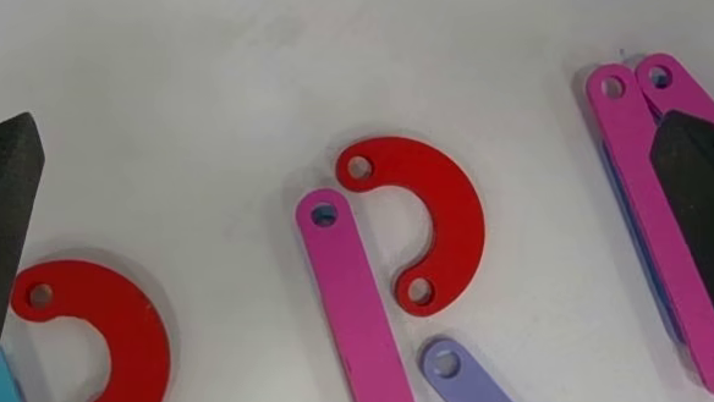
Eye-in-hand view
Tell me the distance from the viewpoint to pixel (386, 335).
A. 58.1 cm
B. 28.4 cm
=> B. 28.4 cm
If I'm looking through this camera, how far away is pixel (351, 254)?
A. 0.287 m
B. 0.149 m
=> A. 0.287 m
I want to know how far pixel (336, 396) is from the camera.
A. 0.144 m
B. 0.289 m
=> B. 0.289 m
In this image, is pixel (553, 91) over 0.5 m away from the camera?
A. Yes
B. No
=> B. No
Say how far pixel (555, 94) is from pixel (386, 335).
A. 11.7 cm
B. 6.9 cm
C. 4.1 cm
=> A. 11.7 cm
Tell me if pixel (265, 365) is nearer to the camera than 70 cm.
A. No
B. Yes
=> B. Yes
